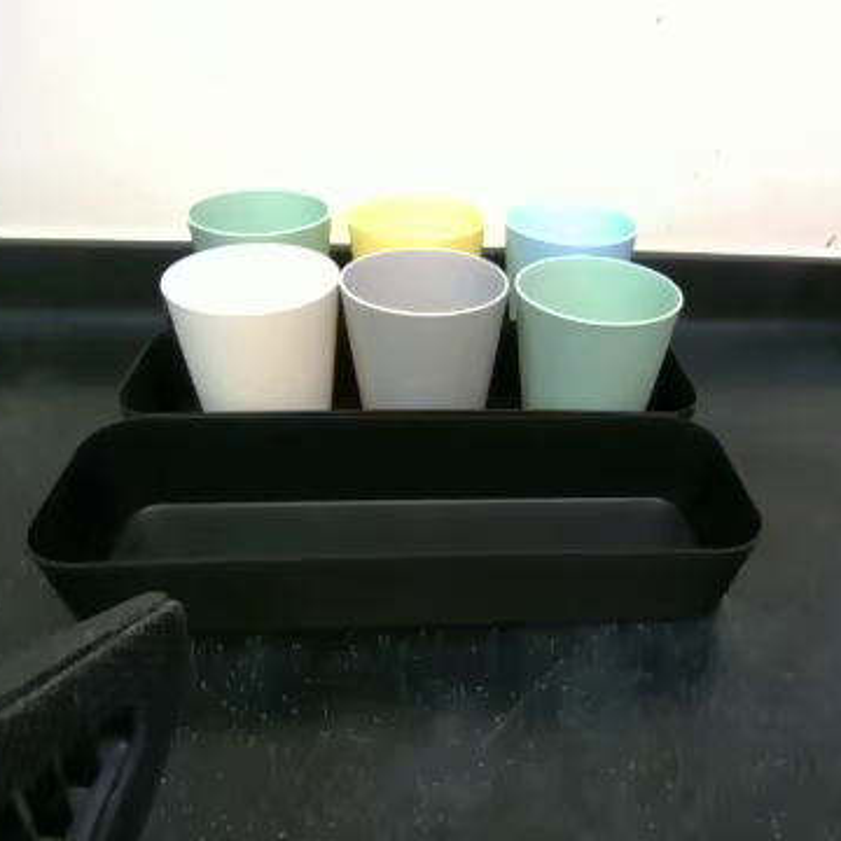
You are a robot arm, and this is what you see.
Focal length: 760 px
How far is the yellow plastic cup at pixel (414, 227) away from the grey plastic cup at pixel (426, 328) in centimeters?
The actual distance between the yellow plastic cup at pixel (414, 227) and the grey plastic cup at pixel (426, 328) is close to 11.6 cm.

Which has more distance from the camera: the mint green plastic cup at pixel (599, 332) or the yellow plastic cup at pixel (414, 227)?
Looking at the yellow plastic cup at pixel (414, 227) and the mint green plastic cup at pixel (599, 332), the one further back is the yellow plastic cup.

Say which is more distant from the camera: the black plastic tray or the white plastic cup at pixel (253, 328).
Of the black plastic tray and the white plastic cup at pixel (253, 328), the one with the larger depth is the white plastic cup.

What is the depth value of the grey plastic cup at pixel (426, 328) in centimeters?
The grey plastic cup at pixel (426, 328) is at a depth of 32.2 cm.

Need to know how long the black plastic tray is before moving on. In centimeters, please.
From one end to the other, the black plastic tray is roughly 25.7 cm.

